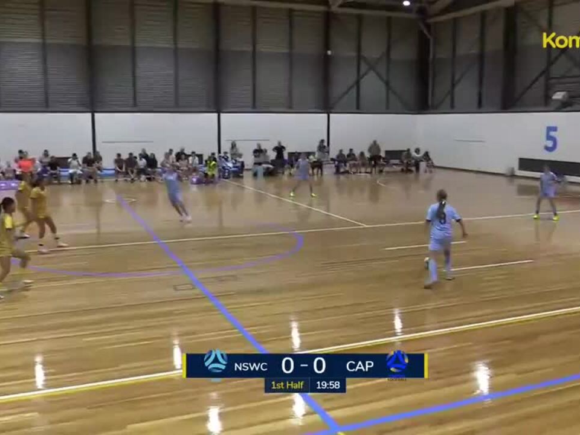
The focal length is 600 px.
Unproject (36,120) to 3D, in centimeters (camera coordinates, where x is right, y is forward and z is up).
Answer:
(-1105, 2650, 423)

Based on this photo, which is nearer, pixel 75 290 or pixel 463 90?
pixel 75 290

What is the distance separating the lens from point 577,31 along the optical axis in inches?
965

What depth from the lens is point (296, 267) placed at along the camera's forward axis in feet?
33.1

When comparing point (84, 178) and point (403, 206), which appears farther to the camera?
point (84, 178)

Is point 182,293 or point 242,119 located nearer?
point 182,293

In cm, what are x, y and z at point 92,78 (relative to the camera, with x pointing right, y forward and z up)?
(-892, 2731, 625)

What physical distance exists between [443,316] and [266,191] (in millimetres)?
14449

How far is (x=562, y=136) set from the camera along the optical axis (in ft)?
81.0

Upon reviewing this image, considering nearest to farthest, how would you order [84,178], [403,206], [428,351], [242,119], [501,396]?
1. [501,396]
2. [428,351]
3. [403,206]
4. [84,178]
5. [242,119]

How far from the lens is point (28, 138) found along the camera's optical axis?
1044 inches

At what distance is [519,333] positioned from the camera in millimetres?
6829

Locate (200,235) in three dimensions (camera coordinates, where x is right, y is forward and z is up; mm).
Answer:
(-1922, 12924, -396)

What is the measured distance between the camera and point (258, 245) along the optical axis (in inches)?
470

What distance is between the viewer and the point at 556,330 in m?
6.90

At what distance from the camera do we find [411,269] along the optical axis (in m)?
9.95

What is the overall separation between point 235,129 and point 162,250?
1874cm

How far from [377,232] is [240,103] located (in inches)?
705

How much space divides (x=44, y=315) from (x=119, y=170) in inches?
738

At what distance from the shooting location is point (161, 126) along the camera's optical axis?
28.3 m

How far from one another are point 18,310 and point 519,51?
25.7 m

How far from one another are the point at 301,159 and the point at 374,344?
13709 millimetres

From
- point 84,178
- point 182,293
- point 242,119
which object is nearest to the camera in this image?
point 182,293
